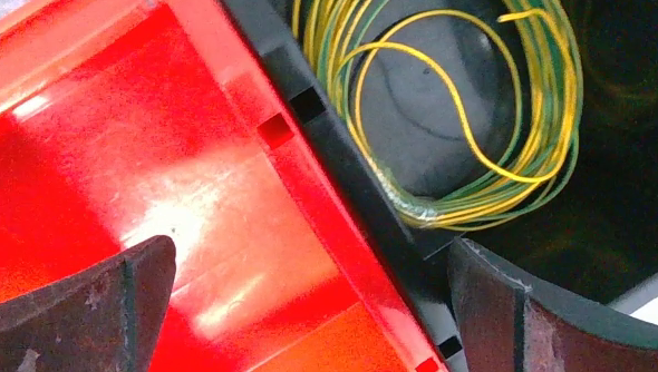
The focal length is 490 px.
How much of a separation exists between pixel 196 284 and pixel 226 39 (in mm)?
124

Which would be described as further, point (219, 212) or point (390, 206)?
point (219, 212)

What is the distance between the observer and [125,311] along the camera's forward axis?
0.12 m

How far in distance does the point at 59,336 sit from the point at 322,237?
2.43 inches

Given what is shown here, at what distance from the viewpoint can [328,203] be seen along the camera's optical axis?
4.75 inches

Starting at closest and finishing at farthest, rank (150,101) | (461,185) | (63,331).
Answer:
(63,331) < (150,101) < (461,185)

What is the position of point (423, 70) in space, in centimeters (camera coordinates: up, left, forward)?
(4.7, -3.9, 19.8)

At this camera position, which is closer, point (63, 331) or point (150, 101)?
point (63, 331)

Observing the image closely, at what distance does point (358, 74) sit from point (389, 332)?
0.10 m

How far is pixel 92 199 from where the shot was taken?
0.18 metres

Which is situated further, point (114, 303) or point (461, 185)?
point (461, 185)

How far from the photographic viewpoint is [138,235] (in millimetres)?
191

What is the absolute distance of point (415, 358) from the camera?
0.14 m

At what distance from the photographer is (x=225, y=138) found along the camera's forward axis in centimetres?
18.7

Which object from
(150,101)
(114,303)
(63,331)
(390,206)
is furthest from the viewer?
(150,101)

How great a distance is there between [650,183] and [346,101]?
121 millimetres

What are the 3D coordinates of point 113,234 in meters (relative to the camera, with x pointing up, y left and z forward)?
(-0.019, 0.084, 0.188)

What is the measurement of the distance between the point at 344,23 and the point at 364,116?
0.133 feet

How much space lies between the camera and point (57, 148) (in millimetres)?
172

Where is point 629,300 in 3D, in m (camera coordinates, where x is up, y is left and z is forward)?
(-0.039, -0.102, 0.163)

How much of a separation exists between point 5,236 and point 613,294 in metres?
0.22

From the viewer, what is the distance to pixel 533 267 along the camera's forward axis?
0.631ft

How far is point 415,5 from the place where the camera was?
0.617 feet
